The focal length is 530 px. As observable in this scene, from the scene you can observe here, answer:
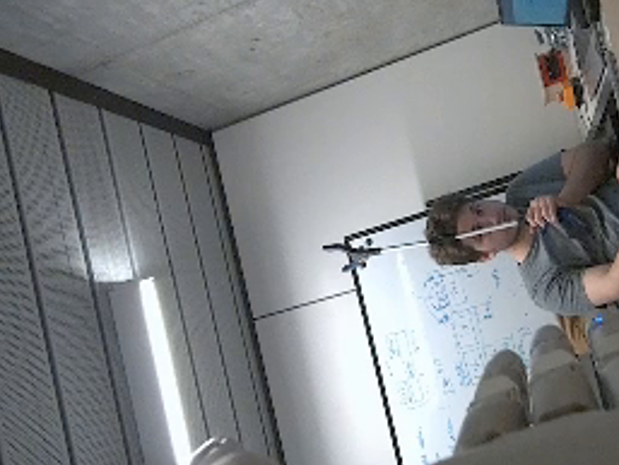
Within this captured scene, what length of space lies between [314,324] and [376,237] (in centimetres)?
54.0

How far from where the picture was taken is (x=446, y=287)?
2.065 meters

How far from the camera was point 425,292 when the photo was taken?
2.101 metres

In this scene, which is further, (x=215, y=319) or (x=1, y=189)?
(x=215, y=319)

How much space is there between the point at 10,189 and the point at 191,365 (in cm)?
83.7

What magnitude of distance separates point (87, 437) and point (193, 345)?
1.883ft

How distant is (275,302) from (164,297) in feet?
1.837

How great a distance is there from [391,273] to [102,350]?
1047 mm

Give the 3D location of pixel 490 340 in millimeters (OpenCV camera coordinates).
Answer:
(708, 390, 1976)

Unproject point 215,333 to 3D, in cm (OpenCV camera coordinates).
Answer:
(-38.2, 40.8, 242.4)

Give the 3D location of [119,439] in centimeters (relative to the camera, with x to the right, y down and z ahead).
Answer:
(-59.3, 62.3, 186.2)

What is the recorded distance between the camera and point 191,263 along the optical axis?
7.906ft

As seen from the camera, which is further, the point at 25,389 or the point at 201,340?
the point at 201,340

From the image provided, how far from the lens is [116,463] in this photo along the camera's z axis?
71.98 inches

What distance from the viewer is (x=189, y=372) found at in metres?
2.213

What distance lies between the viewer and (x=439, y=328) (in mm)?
2065

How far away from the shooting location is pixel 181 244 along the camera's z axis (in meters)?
2.396

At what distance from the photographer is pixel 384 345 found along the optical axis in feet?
7.082

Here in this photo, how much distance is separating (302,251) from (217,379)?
637 millimetres

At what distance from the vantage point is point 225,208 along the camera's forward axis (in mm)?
2729
